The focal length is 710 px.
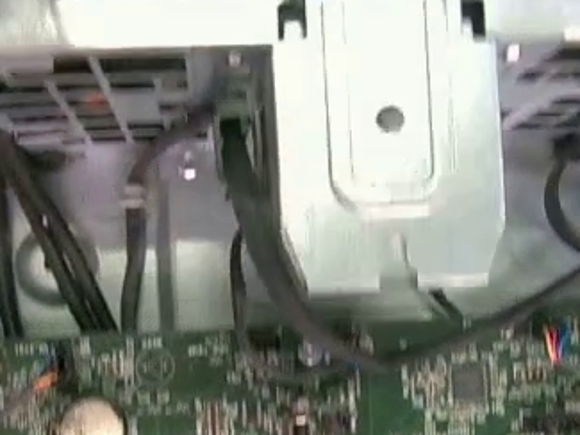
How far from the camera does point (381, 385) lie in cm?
23.0

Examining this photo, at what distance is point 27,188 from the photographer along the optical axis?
0.753 feet

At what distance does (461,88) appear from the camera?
0.16 m

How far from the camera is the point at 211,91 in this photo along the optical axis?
0.19 metres

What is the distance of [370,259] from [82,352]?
0.375ft

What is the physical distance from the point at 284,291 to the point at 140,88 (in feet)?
0.21

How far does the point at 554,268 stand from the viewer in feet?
0.84

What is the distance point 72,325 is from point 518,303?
0.15 meters

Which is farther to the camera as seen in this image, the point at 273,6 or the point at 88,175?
the point at 88,175

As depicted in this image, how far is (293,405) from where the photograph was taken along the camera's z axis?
8.50 inches

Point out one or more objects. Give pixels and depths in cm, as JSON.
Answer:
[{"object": "motherboard", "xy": [530, 428], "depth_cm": 23.3}]

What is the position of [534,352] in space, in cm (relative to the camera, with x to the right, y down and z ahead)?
(8.1, 4.5, 23.7)

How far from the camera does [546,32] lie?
166mm

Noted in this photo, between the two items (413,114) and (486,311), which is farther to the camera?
(486,311)

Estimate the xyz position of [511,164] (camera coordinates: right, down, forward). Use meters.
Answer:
(0.078, -0.018, 0.260)

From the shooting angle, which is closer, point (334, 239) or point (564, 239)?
point (334, 239)

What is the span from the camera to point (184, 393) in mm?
223

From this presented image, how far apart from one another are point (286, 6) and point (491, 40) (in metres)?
0.04
